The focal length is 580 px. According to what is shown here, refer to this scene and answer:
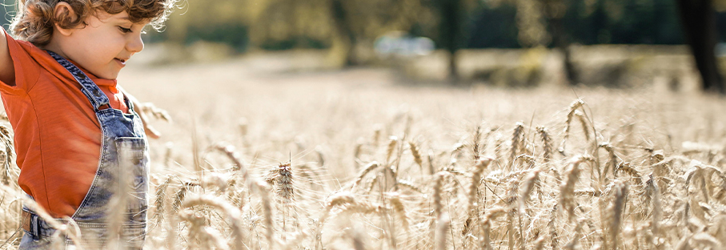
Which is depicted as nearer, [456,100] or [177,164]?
[177,164]

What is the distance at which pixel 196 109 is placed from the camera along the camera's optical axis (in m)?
7.36

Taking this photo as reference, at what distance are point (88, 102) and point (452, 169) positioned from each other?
1.25m

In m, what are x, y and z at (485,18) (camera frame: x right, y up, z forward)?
(10.92, 9.55, 51.82)

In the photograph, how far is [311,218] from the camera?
1.94 meters

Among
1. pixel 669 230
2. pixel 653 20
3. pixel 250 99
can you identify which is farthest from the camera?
pixel 653 20

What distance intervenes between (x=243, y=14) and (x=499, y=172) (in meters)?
63.3

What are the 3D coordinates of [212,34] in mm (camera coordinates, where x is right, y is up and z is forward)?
(-19933, 11941, 76597)

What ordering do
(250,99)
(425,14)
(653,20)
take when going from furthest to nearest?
(653,20), (425,14), (250,99)

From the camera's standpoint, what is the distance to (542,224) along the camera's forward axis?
2035 mm

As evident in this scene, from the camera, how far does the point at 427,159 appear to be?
238 cm

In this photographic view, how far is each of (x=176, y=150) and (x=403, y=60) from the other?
33.4 meters

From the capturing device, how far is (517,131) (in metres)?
2.06

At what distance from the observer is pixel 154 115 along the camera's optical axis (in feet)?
8.34

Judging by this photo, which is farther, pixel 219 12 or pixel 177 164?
pixel 219 12

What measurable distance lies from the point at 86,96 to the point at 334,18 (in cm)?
3741

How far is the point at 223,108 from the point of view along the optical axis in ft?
24.1

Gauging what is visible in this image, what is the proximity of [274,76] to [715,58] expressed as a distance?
20610mm

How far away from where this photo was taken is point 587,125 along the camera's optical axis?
2.23 metres

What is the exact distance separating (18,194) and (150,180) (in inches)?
33.8

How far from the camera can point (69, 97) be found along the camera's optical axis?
188cm

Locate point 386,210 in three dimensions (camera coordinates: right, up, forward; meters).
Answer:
(0.07, -0.24, 1.68)

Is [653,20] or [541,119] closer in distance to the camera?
[541,119]
